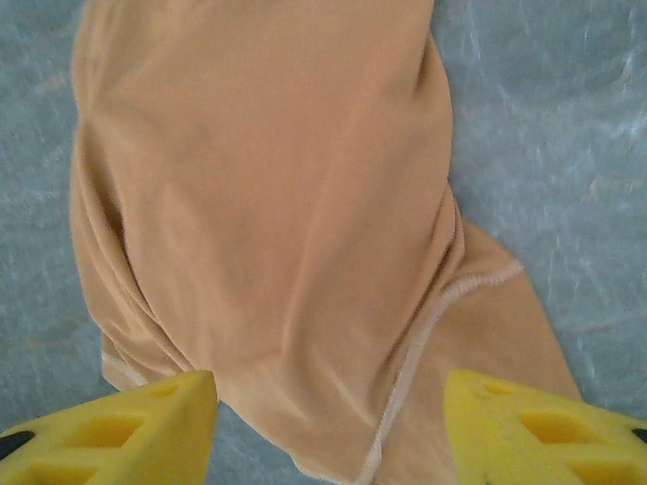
Operator: What's the z-distance of the spot at pixel (563, 269) from the camera?
Robot: 0.196 m
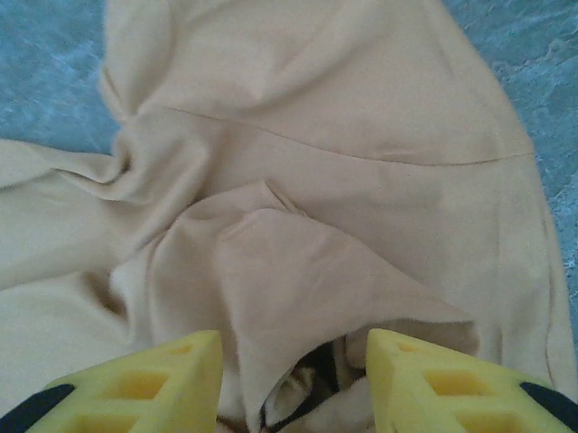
Operator: What's the z-distance of the spot at pixel (517, 23) from the camera?
Robot: 0.144 m
